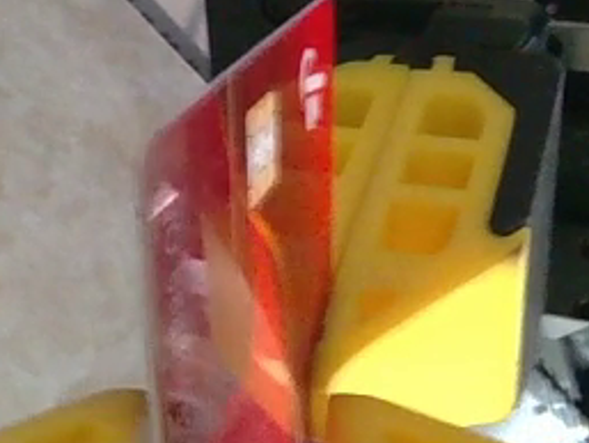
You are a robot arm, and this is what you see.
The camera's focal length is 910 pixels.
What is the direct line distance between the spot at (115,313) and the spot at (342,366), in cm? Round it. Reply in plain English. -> Estimated: 39 centimeters.
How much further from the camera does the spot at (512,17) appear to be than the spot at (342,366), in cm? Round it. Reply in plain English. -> 4 centimeters behind.
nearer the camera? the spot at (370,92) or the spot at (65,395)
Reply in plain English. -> Should be the spot at (370,92).
